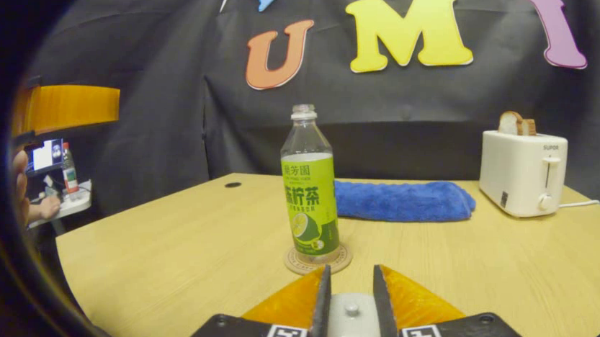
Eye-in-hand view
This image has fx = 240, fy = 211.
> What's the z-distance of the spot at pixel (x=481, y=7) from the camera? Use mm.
~335 millimeters.
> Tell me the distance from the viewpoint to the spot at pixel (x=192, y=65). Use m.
~0.936 meters.
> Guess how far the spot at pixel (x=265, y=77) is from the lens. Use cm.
~81.4 centimeters.
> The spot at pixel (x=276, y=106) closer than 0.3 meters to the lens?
Nope.
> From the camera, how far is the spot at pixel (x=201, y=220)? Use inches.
~17.8 inches.
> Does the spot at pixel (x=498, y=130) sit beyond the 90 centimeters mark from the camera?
Nope.
